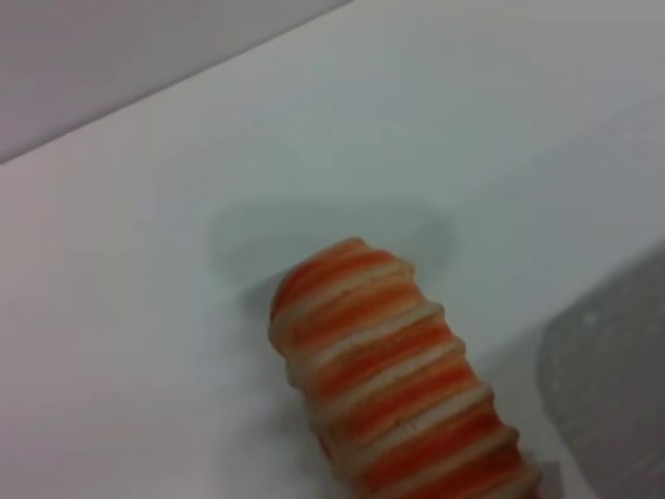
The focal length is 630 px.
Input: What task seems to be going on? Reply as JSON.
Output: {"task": "reaching for or picking up a ridged orange object from a white surface"}
Input: The surface at column 429, row 274 is how far from the spot at pixel column 400, row 390 (inches)? No need to be exact.
Output: 3
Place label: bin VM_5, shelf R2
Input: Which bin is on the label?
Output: The label says bin VM_5.
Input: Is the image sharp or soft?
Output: The image is rather soft and slightly blurry.
Input: What's the range from the camera to the spot at pixel column 400, row 390 (inches)? No need to be exact.
Output: 8
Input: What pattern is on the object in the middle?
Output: Orange and pale ridged stripes
